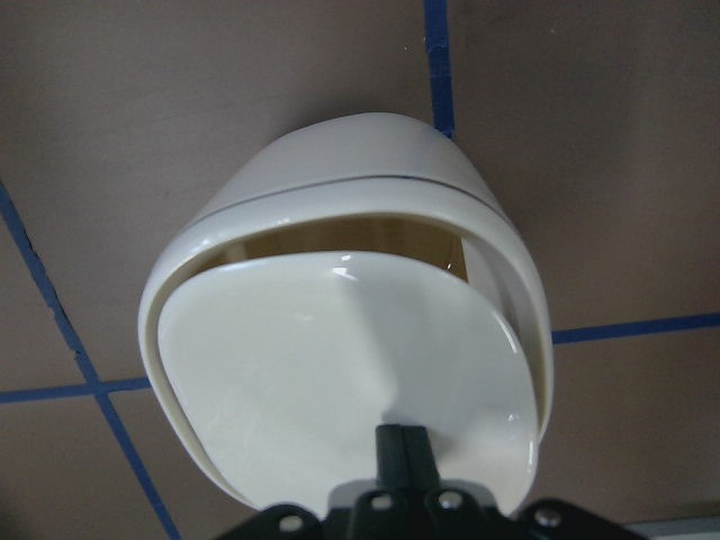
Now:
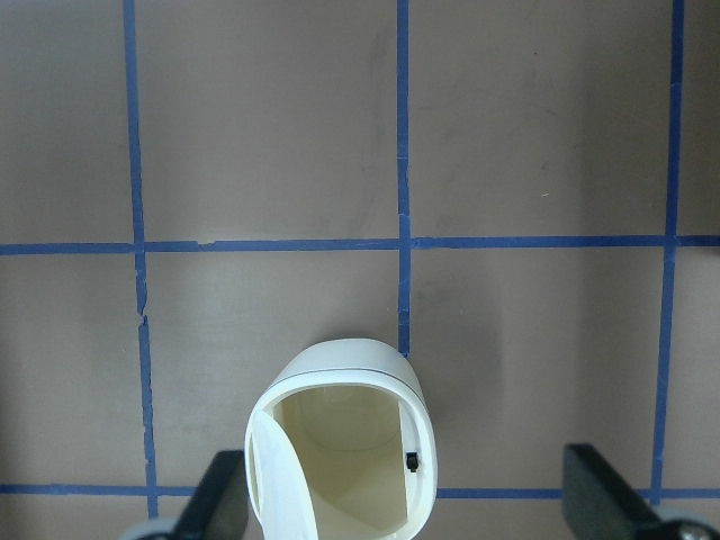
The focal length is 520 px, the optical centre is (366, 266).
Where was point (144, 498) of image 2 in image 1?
[90, 398]
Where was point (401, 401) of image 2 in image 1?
[467, 237]
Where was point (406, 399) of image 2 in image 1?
[480, 232]
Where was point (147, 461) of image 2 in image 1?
[74, 352]
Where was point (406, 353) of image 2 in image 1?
[450, 131]
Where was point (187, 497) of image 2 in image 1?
[148, 390]
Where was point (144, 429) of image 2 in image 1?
[51, 311]
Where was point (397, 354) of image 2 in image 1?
[434, 135]
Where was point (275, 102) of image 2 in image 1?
out of view
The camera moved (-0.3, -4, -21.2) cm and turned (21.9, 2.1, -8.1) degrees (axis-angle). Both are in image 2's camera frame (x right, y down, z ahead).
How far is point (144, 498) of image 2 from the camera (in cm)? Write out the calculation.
In image 1: (90, 398)
Lens distortion: small
Corrected for the turn = (90, 398) rotated by (-21.9, -2.1, 8.1) degrees = (-24, 596)
Parallax in x = -24 − 144 = -168 px
Pixels from centre = -24 − 366 = -390 px
Depth = (focal length × move right − pixels from centre × move ahead) ÷ parallax = (520 × (-0.3) − (-390) × (-21.2)) ÷ (-168) = (-156 − 8268) ÷ (-168) = -8424 ÷ (-168) = 50.1 cm
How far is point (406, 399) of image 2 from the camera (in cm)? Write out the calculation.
In image 1: (480, 232)
Lens distortion: small
Corrected for the turn = (480, 232) rotated by (-21.9, -2.1, 8.1) degrees = (455, 452)
Parallax in y = 452 − 399 = 53 px
Pixels from centre = 452 − 266 = 186 px
Depth = (focal length × move down − pixels from centre × move ahead) ÷ parallax = (520 × (-4) − 186 × (-21.2)) ÷ 53 = (-2080 − (-3943.2)) ÷ 53 = 1863.2 ÷ 53 = 35.2 cm
